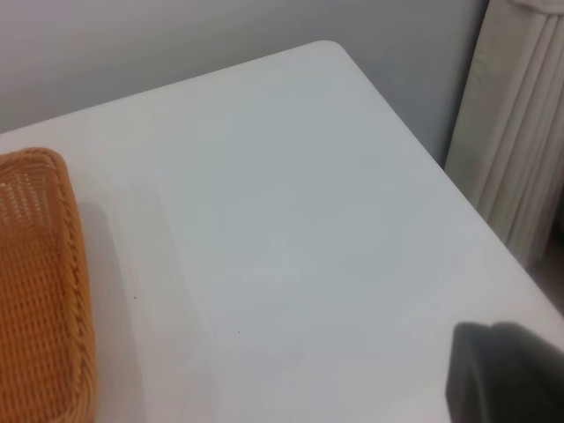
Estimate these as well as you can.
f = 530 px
Which one's nearer, pixel (517, 410) or pixel (14, 207)?
Options: pixel (14, 207) | pixel (517, 410)

pixel (517, 410)

